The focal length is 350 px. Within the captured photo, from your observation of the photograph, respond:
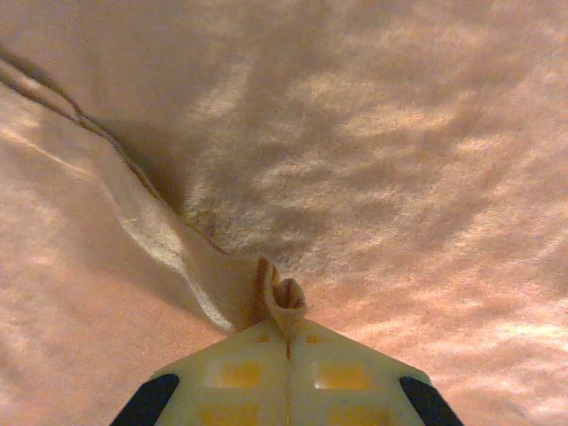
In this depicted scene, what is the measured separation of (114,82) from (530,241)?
0.454 feet

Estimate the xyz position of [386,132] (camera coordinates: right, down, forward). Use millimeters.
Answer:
(31, -24, 104)

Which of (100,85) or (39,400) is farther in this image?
(39,400)

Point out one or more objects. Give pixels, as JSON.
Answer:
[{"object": "t-shirt", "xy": [285, 301]}]

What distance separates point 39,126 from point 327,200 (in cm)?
9.0

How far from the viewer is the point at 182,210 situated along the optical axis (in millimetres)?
108

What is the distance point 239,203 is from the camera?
0.108m

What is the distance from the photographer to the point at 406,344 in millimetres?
119

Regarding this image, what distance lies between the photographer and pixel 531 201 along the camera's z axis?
0.108 m

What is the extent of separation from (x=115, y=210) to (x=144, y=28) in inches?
2.14

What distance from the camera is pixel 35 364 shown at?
0.122 meters

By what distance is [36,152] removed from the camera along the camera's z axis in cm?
10.5

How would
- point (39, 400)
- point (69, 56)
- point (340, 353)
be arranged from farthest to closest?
1. point (39, 400)
2. point (69, 56)
3. point (340, 353)

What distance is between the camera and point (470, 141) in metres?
0.104

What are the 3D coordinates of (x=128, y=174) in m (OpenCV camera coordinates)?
(-0.047, -0.011, 0.103)

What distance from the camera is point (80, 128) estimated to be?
0.102 m

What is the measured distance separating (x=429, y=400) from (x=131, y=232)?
0.092 metres
